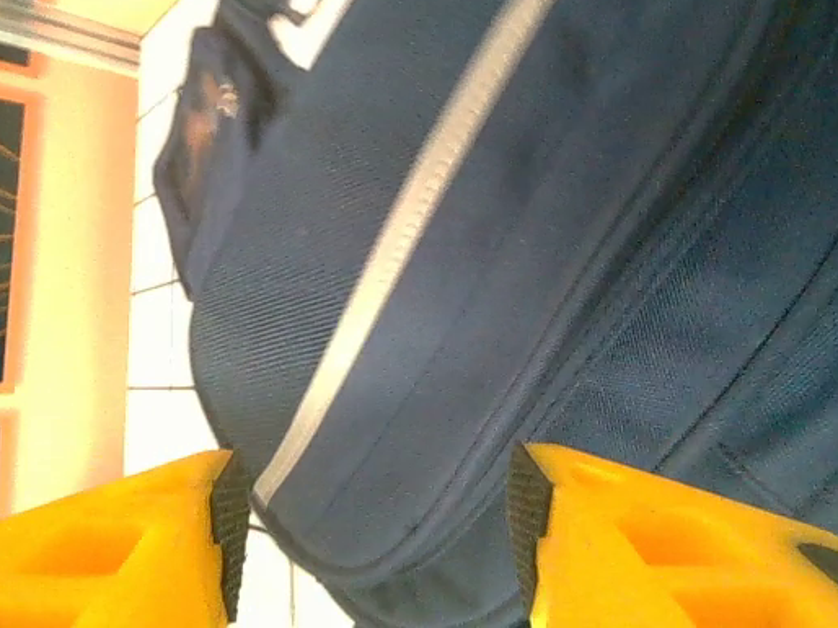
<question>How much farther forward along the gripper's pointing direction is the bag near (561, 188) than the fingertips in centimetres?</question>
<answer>8.1 cm</answer>
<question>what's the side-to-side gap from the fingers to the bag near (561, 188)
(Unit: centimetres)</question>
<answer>4.7 cm right</answer>
